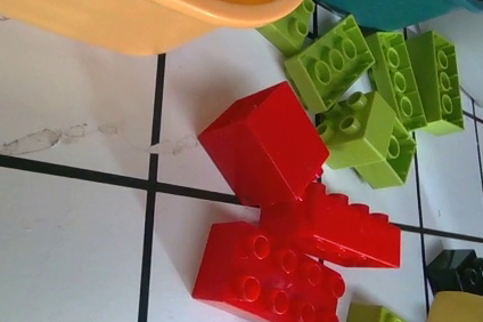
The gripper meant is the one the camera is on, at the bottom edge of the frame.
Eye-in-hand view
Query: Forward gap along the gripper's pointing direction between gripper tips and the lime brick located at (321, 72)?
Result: 6.5 inches
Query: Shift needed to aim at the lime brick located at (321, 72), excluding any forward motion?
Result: right by 2.5 inches, up by 0.1 inches
